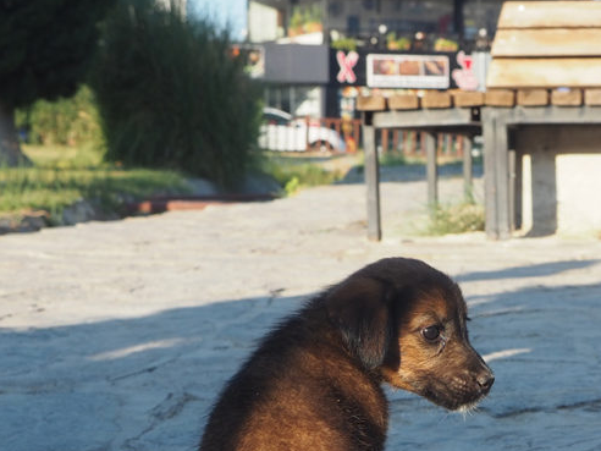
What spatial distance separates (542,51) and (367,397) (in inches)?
324

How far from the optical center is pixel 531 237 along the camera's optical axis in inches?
405

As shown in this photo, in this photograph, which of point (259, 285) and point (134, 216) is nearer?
point (259, 285)

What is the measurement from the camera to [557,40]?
1066 cm

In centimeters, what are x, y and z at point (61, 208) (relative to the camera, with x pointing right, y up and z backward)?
(-251, 17, -1340)

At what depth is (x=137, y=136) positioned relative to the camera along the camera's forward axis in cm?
2008

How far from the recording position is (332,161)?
29820 mm

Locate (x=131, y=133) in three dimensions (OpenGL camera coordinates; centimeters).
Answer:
(-269, 145, -2025)

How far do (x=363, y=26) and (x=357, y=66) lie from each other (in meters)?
17.3

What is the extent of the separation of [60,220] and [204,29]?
27.2 ft

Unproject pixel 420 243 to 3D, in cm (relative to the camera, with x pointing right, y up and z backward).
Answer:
(99, -15, -1015)

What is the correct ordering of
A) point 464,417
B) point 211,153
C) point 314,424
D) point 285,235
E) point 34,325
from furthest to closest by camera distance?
point 211,153
point 285,235
point 34,325
point 464,417
point 314,424

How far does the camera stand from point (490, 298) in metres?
7.22

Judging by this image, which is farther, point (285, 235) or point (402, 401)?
point (285, 235)

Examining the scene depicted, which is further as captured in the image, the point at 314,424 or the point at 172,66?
the point at 172,66

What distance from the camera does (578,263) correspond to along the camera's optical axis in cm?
871

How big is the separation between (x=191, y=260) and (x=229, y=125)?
10.4 meters

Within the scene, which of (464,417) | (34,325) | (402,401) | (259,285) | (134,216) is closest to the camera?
(464,417)

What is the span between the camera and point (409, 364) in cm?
298

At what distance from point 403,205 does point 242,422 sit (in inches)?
497

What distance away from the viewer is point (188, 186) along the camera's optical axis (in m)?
18.1

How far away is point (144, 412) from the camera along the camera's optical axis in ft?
15.9

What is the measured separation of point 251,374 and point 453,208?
29.1ft
